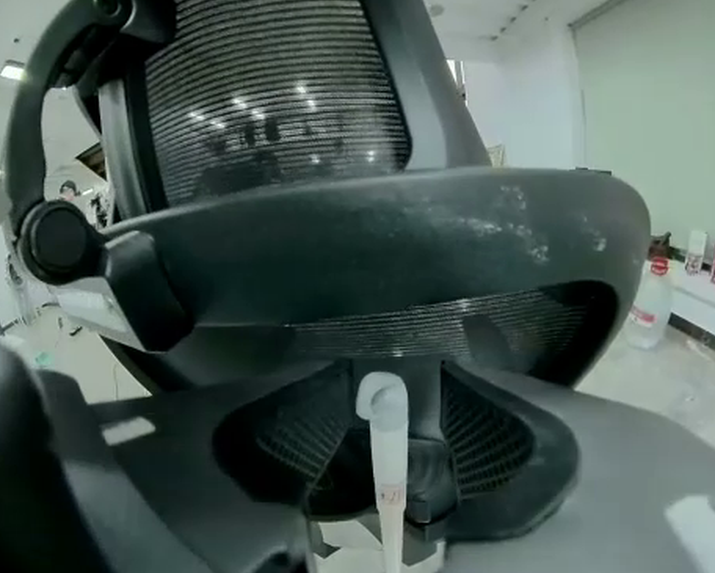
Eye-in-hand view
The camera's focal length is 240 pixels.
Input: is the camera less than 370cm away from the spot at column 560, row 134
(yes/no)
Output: yes
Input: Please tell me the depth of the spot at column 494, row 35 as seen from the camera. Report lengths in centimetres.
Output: 165.3cm
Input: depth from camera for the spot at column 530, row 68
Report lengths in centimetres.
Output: 150.8cm
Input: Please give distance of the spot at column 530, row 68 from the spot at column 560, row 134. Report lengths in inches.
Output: 36.9in
